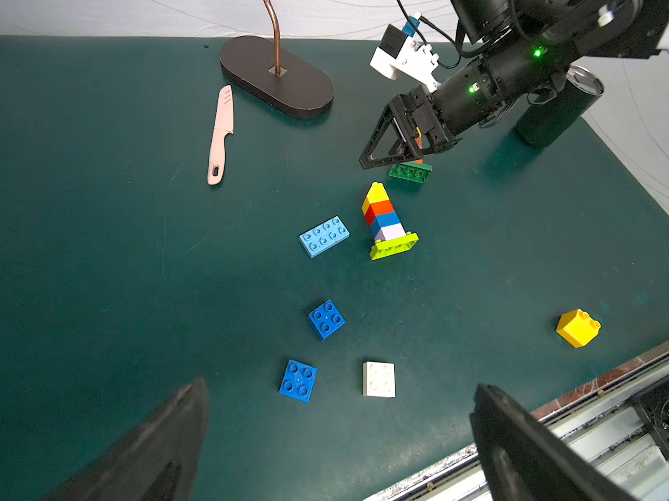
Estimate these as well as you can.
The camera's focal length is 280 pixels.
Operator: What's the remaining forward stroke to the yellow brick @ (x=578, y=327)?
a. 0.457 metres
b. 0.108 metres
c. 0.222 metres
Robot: c
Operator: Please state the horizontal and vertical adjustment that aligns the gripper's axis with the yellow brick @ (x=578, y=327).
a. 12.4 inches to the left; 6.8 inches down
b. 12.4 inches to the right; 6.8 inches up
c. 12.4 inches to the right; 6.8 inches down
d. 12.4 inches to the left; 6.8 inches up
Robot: c
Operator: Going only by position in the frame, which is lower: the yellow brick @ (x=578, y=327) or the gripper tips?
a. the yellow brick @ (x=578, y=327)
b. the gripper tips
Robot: b
